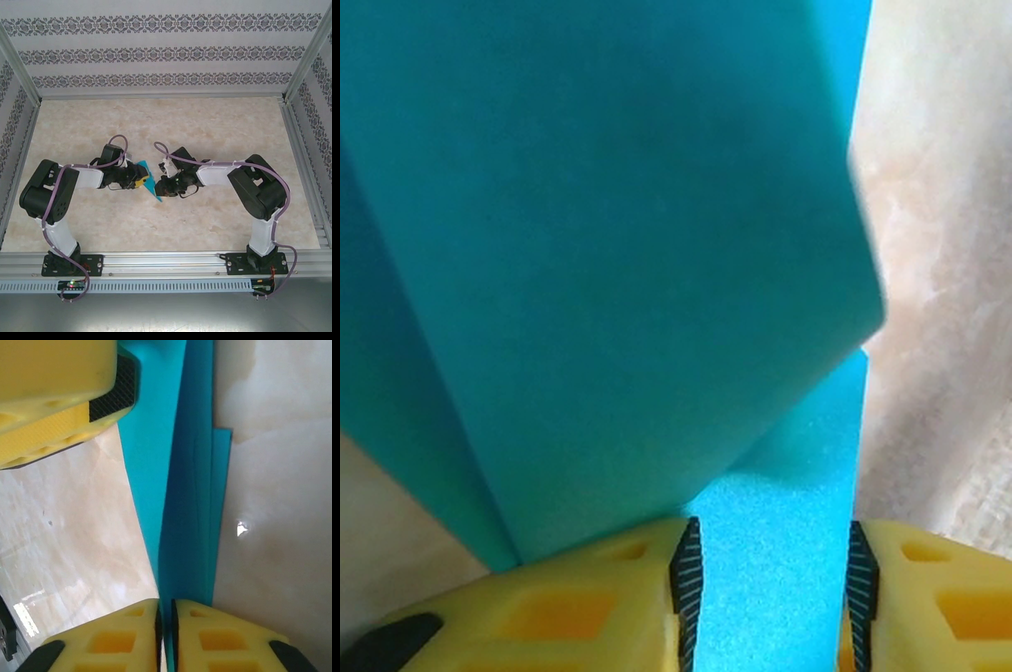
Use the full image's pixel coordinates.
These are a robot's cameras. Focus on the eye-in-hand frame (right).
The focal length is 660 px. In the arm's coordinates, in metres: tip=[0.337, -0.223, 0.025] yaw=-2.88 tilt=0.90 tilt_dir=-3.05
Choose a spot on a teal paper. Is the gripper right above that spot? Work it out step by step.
Teal paper: pixel (581, 206)
Where the gripper would land: (745, 529)
Offset right in the image: about -0.014 m
Offset up in the image: about 0.055 m
Image right, in the arm's axes = (cos(yaw), sin(yaw)) = (cos(-2.88), sin(-2.88)) = (-0.966, -0.259)
Image up, in the arm's axes = (-sin(yaw), cos(yaw)) = (0.259, -0.966)
Move = offset right * image right + offset up * image up = -0.014 * (-0.966, -0.259) + 0.055 * (0.259, -0.966) = (0.028, -0.050) m
Target = tip + move = (0.337, -0.223) + (0.028, -0.050) = (0.365, -0.273) m
Length of the move = sqrt(0.028^2 + (-0.050)^2) = 0.057 m
Lined up (within 0.02 m)? 0.057 >= 0.02, so no
